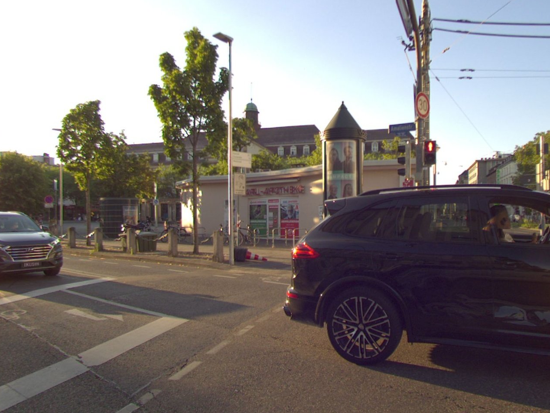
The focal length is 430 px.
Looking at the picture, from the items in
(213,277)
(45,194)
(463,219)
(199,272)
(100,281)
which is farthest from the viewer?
(45,194)

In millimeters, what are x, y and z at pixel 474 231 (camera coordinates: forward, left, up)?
(4115, -1952, -239)

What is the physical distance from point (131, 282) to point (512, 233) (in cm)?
820

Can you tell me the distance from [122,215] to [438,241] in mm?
27894

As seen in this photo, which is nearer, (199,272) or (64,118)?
(199,272)

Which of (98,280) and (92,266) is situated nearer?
(98,280)

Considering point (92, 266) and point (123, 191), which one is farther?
point (123, 191)

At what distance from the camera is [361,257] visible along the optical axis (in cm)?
402

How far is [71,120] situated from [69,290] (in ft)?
49.3

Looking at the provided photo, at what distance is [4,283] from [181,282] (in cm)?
390

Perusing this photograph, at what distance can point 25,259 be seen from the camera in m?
10.8

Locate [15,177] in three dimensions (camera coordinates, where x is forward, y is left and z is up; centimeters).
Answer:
(3968, 2276, 245)

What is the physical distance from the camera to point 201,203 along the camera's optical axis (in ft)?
96.3

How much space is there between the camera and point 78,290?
909 cm

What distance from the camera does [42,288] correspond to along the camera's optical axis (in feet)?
30.4

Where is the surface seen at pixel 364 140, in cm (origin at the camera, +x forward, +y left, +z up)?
(1543, -324, 230)

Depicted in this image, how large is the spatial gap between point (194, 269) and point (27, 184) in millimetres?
34437

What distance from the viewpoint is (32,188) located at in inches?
1617

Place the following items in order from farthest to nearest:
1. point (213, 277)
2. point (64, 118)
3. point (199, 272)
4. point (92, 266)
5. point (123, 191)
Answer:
point (123, 191)
point (64, 118)
point (92, 266)
point (199, 272)
point (213, 277)

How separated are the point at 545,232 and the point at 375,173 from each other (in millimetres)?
16752

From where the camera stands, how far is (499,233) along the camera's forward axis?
409cm

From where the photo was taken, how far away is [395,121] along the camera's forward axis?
33.7 feet

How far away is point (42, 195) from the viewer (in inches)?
1645
